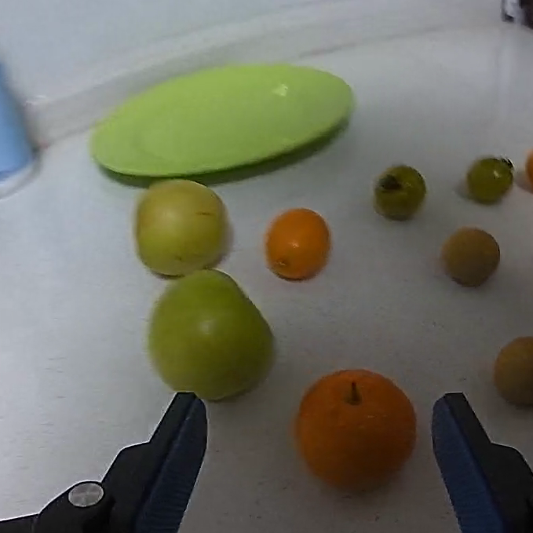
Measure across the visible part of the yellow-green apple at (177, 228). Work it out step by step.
Real size ≈ 4.8 cm
Endpoints: (134, 234), (228, 221)
Size in pixels = √((228 − 134)² + (234 − 221)²) = 95 px
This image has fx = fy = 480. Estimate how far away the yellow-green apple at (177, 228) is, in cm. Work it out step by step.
Distance = focal length × real size ÷ size in pixels = 480 × 4.8 ÷ 95 = 24.3 cm
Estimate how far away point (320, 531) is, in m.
0.147
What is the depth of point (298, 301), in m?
0.230
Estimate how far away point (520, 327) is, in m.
0.207
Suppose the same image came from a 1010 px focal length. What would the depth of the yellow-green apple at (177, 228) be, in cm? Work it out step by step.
Distance = focal length × real size ÷ size in pixels = 1010 × 4.8 ÷ 95 = 51.0 cm
